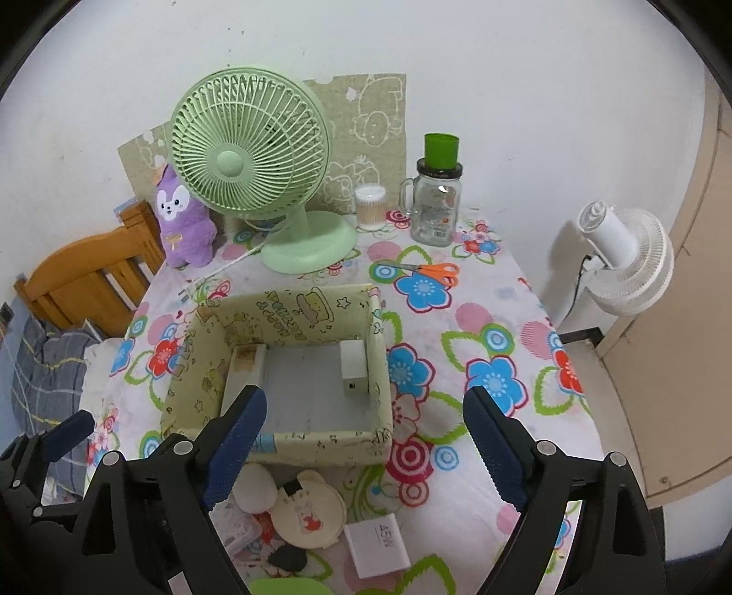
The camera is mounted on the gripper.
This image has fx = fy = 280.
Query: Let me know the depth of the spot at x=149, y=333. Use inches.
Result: Approximately 15.0 in.
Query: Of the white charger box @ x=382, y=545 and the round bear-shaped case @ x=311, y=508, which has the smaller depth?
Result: The nearer one is the white charger box.
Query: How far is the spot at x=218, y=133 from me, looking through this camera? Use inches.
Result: It's roughly 9.0 in from the lens.
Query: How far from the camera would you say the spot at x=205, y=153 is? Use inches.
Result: I'd estimate 9.8 in.
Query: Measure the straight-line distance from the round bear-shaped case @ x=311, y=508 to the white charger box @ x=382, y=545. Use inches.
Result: It's about 3.0 in.
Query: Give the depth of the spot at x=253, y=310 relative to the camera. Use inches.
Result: Roughly 11.3 in from the viewpoint.
